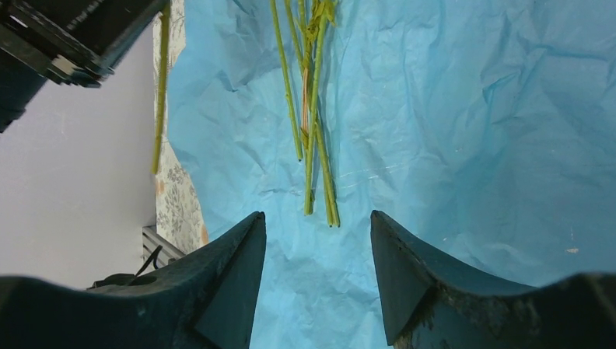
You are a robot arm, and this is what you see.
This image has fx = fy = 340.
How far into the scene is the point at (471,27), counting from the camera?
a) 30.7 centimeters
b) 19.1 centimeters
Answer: b)
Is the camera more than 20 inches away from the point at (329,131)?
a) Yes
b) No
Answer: b)
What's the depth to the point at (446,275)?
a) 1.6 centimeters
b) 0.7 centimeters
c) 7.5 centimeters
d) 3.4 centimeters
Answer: c)
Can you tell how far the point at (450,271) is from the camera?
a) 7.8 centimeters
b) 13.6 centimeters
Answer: a)
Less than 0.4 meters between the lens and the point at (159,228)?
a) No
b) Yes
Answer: a)
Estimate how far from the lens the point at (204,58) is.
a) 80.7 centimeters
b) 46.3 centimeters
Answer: b)
